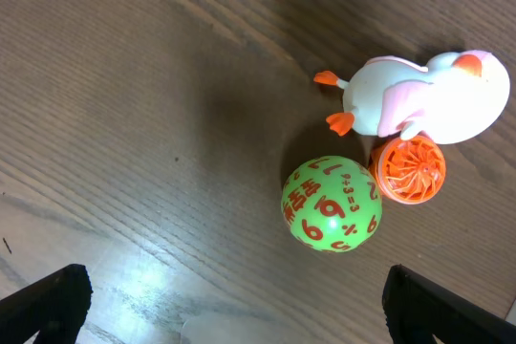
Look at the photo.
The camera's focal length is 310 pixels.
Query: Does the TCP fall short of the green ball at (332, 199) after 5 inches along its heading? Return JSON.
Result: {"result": false}
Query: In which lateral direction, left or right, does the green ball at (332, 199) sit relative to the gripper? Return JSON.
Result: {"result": "right"}
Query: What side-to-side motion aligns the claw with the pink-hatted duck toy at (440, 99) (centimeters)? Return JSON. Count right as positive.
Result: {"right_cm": 14.1}
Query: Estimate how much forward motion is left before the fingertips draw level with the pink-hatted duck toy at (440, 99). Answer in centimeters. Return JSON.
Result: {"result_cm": 13.7}
